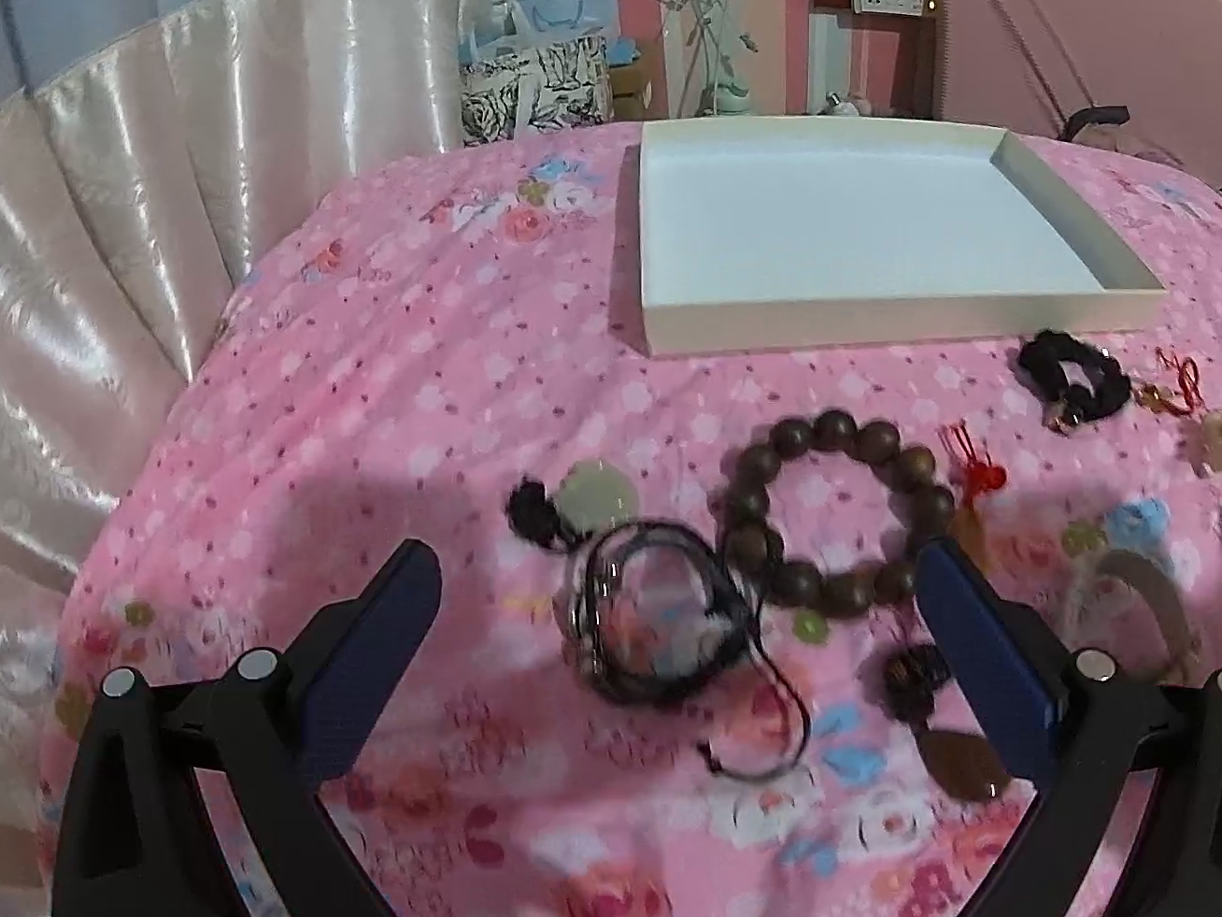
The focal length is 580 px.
Switching this landscape shot to portrait by rotating it 90 degrees to the right, is the pale jade pendant at (596,496) below or above the red knot tassel? above
If a function returns true when its first argument is farther from the camera, does `check(the red knot tassel, the amber pendant at (965,760))` return true? yes
Which direction should the red knot tassel be nudged, right or left, to bring it sideways toward the pale jade pendant at (596,496) in the picture? left
